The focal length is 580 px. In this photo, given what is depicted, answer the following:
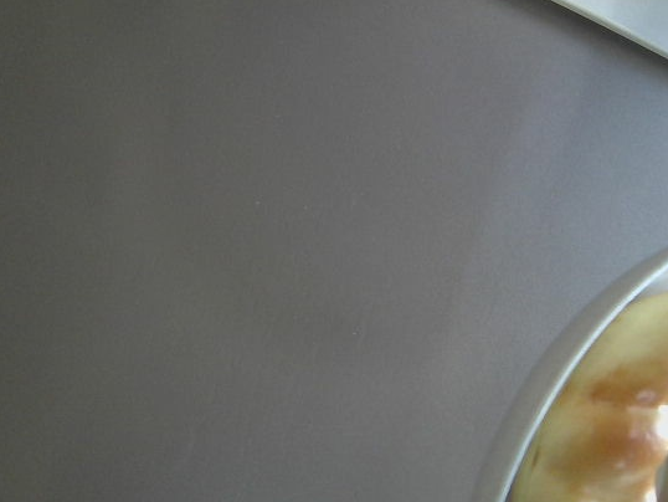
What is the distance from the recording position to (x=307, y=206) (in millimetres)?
311

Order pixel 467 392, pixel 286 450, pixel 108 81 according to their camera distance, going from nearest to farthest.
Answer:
pixel 108 81 < pixel 286 450 < pixel 467 392

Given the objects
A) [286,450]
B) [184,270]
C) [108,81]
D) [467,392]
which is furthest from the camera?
[467,392]

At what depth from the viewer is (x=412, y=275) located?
1.093 feet

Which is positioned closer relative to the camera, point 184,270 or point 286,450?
point 184,270

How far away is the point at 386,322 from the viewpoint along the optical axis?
1.090 feet

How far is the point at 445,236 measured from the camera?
1.102ft

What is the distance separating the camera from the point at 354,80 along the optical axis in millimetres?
309

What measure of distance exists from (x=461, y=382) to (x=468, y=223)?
9.8 centimetres

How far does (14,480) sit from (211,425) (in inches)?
3.81

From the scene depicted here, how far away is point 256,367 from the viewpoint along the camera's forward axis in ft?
1.030

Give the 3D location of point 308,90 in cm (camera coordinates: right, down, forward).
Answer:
(-1.3, -8.4, 30.3)

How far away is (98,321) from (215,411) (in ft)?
0.252

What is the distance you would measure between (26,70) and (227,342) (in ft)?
0.524

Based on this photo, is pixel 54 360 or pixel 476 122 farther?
pixel 476 122

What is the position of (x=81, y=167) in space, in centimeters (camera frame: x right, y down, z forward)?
(-11.9, -4.0, 27.8)

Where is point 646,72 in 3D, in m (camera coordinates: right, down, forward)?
(0.198, -0.113, 0.360)

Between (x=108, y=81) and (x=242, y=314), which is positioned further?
(x=242, y=314)

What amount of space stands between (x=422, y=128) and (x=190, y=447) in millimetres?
215

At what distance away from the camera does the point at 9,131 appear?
0.878ft

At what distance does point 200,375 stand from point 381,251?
0.390 feet

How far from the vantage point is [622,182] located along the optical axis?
0.366 meters

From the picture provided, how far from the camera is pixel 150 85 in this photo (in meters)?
0.282
